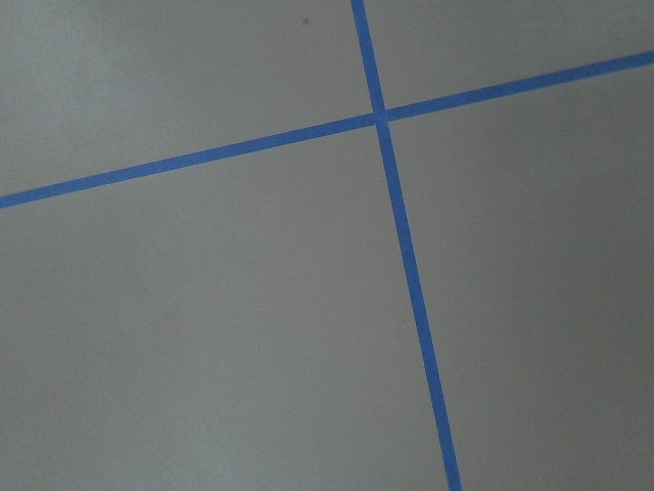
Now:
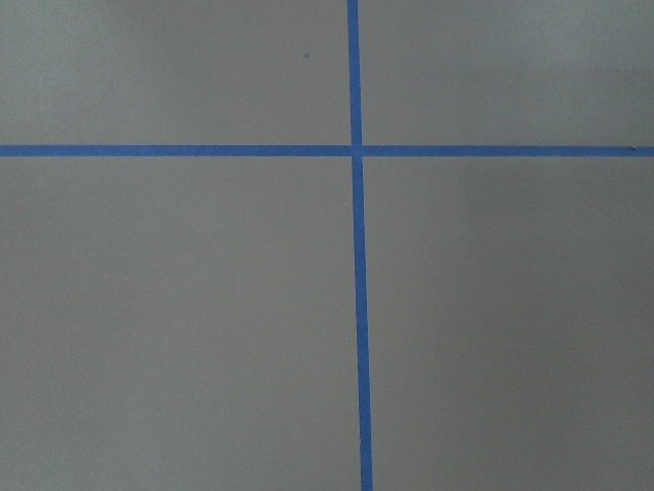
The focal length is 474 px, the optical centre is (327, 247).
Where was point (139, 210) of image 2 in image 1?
[166, 229]
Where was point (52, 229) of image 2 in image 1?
[89, 265]
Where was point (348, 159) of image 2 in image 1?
[373, 128]
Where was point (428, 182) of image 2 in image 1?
[468, 136]
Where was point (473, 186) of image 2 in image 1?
[522, 129]
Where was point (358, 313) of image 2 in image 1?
[412, 296]
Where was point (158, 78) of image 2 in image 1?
[156, 86]
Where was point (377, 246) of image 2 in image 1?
[421, 219]
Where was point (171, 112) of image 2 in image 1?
[176, 119]
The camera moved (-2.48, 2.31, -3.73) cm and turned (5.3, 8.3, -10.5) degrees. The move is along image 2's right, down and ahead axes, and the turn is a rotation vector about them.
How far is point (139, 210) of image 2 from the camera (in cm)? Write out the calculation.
Same point in image 1: (166, 229)
Lens distortion: small
Without the rotation = (166, 229) rotated by (-5.3, -8.3, 10.5) degrees = (88, 236)
Shift in x = 88 − 139 = -51 px
Pixels from centre = 88 − 327 = -239 px
Depth = (focal length × move right − pixels from centre × move ahead) ÷ shift = (474 × (-2.48) − (-239) × (-3.73)) ÷ (-51) = (-1175.52 − 891.47) ÷ (-51) = -2066.99 ÷ (-51) = 40.5 cm
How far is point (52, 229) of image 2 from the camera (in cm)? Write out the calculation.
Same point in image 1: (89, 265)
Lens distortion: small
Without the rotation = (89, 265) rotated by (-5.3, -8.3, 10.5) degrees = (-9, 258)
Shift in x = -9 − 52 = -61 px
Pixels from centre = -9 − 327 = -336 px
Depth = (focal length × move right − pixels from centre × move ahead) ÷ shift = (474 × (-2.48) − (-336) × (-3.73)) ÷ (-61) = (-1175.52 − 1253.28) ÷ (-61) = -2428.8 ÷ (-61) = 39.8 cm
